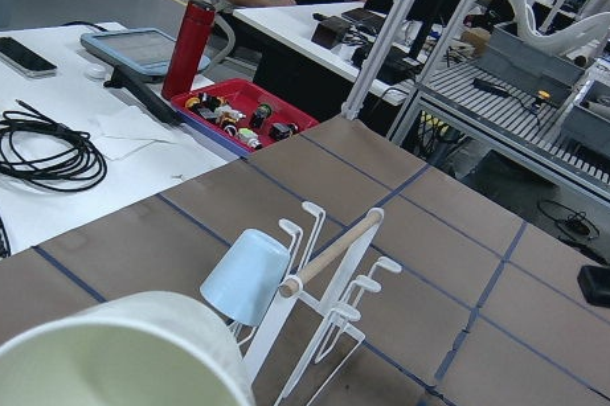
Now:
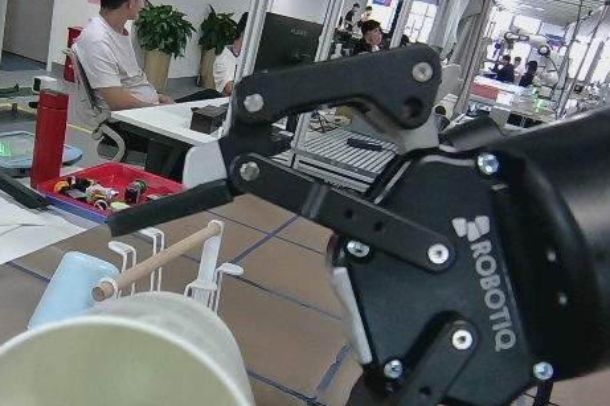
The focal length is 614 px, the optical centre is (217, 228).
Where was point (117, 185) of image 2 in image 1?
[242, 106]
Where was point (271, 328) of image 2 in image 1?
[395, 303]
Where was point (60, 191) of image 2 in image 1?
[191, 107]
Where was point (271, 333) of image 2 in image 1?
[395, 309]
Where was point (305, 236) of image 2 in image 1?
[428, 197]
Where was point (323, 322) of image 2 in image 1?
[443, 303]
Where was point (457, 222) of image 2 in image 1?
out of view
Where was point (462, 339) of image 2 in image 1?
out of view
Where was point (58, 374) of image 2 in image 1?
out of view
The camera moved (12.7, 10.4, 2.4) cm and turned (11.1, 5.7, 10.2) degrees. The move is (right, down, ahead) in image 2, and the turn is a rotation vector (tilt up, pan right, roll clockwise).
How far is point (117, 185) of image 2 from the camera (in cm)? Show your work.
Same point in image 1: (242, 106)
Lens distortion: small
With the camera's turn undone = (242, 106) rotated by (-11.1, -5.7, -10.2) degrees = (170, 229)
Parallax in x = 170 - 117 = 53 px
Pixels from centre = 170 - 217 = -47 px
Depth = (focal length × move right - pixels from centre × move ahead) / parallax = (614 × 12.7 - (-47) × 2.4) / 53 = (7797.8 - (-112.8)) / 53 = 7910.6 / 53 = 149.3 cm
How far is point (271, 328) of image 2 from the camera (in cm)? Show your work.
Same point in image 1: (395, 303)
Lens distortion: small
With the camera's turn undone = (395, 303) rotated by (-11.1, -5.7, -10.2) degrees = (357, 396)
Parallax in x = 357 - 271 = 86 px
Pixels from centre = 357 - 217 = 140 px
Depth = (focal length × move right - pixels from centre × move ahead) / parallax = (614 × 12.7 - 140 × 2.4) / 86 = (7797.8 - 336) / 86 = 7461.8 / 86 = 86.8 cm
